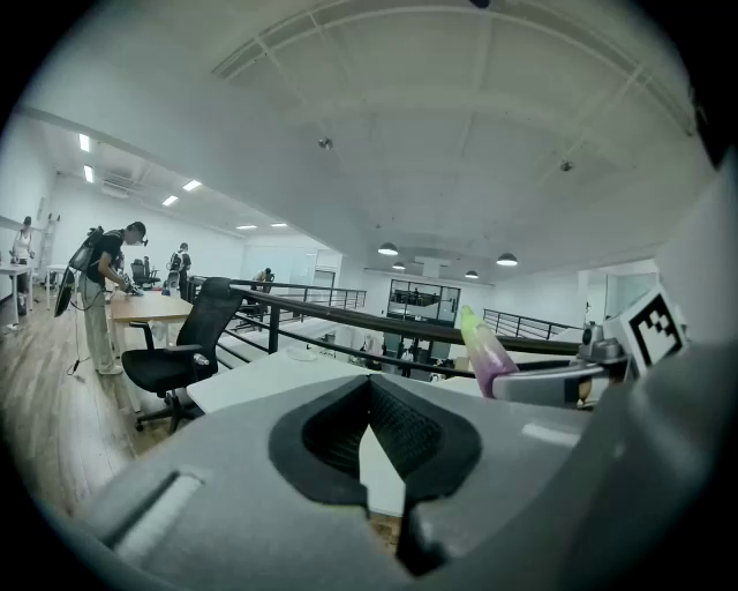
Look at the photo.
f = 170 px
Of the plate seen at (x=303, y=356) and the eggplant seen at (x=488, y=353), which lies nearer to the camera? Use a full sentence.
Between the plate seen at (x=303, y=356) and the eggplant seen at (x=488, y=353), the one that comes first in depth is the eggplant.
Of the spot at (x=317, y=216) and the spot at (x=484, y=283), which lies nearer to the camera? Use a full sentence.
Between the spot at (x=317, y=216) and the spot at (x=484, y=283), the one that comes first in depth is the spot at (x=317, y=216).
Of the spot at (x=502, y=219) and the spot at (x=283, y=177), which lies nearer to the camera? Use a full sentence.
Between the spot at (x=502, y=219) and the spot at (x=283, y=177), the one that comes first in depth is the spot at (x=283, y=177).
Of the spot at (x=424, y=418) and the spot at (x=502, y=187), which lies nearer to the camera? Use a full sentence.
Between the spot at (x=424, y=418) and the spot at (x=502, y=187), the one that comes first in depth is the spot at (x=424, y=418).
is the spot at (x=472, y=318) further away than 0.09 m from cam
Yes.
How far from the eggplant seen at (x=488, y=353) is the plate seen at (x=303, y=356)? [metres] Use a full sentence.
Measured in 3D, the distance from the plate seen at (x=303, y=356) to the eggplant seen at (x=488, y=353) is 0.86 m.
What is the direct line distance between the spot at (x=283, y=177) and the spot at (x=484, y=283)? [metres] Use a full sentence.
The distance of the spot at (x=283, y=177) from the spot at (x=484, y=283) is about 8.39 m.
